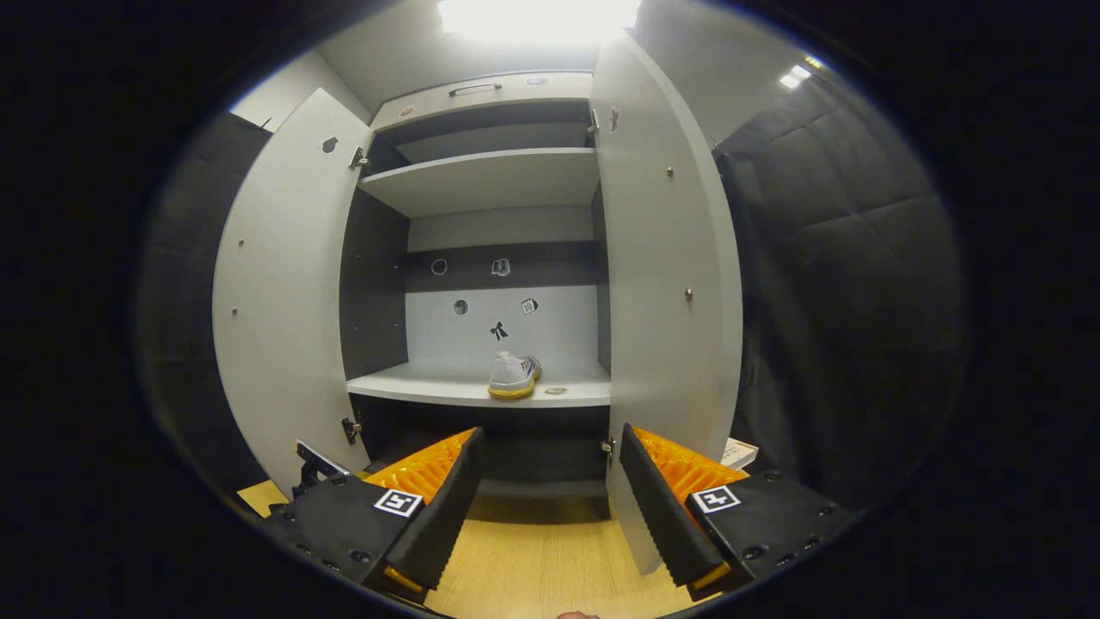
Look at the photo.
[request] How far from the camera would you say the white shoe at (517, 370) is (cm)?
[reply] 38.4 centimeters.
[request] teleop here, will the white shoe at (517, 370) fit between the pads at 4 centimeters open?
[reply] No.
